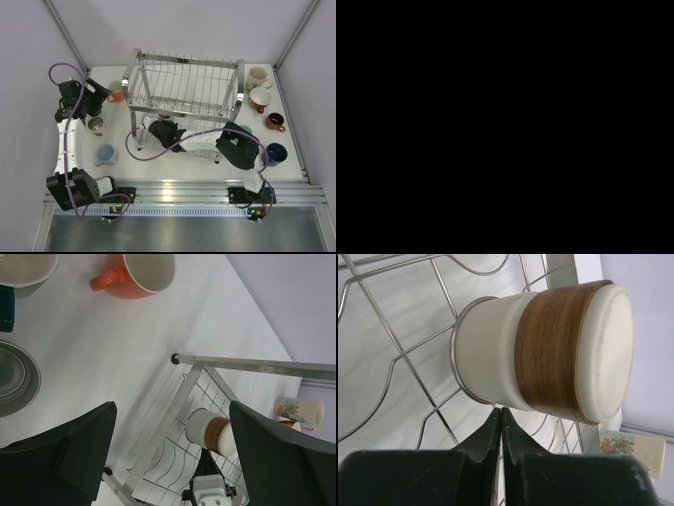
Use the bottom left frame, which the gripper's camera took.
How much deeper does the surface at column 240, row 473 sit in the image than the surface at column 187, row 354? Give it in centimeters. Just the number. 12.1
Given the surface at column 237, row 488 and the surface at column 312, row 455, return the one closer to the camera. surface at column 312, row 455
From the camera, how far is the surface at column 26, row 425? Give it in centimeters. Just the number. 28.3
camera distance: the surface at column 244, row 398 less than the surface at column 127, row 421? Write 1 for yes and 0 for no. 0
